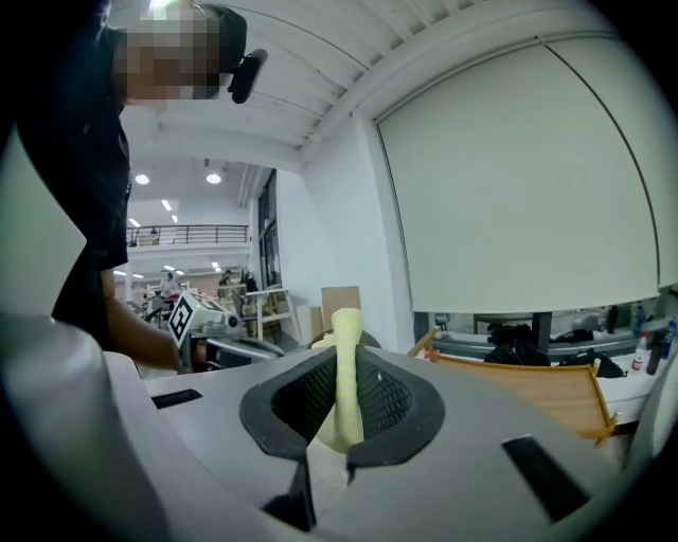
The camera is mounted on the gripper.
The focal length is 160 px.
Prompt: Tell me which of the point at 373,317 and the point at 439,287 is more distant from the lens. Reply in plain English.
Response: It's the point at 373,317.

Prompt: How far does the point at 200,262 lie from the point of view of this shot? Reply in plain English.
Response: Looks like 507 centimeters.

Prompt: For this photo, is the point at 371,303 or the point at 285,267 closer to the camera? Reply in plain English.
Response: The point at 371,303 is nearer the lens.

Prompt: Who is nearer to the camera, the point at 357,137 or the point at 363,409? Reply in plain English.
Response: Should be the point at 363,409.

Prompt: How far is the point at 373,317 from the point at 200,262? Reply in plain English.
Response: About 715 centimeters.

